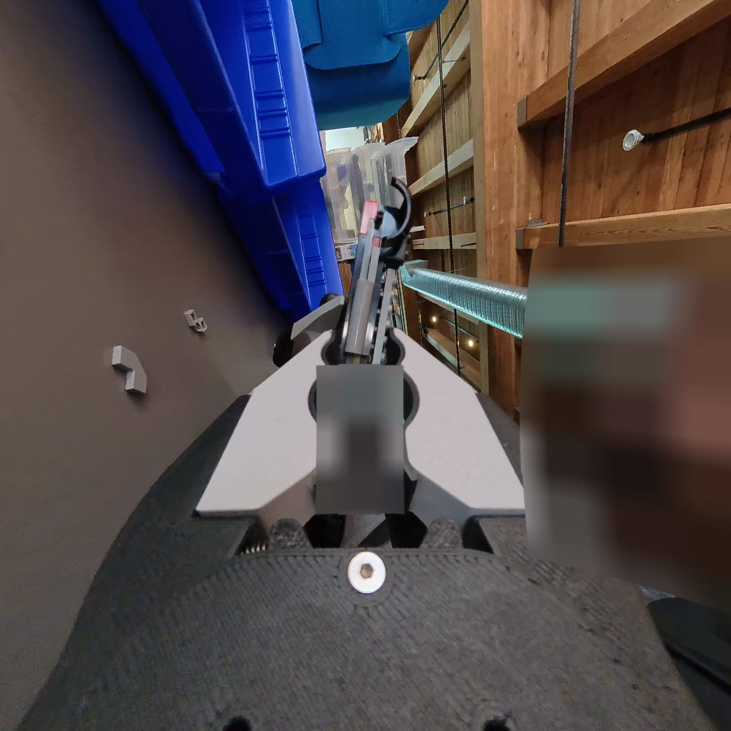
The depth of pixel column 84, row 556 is 4 inches.
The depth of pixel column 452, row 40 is 187 inches.
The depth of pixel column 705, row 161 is 79 inches.
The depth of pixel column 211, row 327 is 9 inches.
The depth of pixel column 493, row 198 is 138 inches.
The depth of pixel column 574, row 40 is 84 inches.
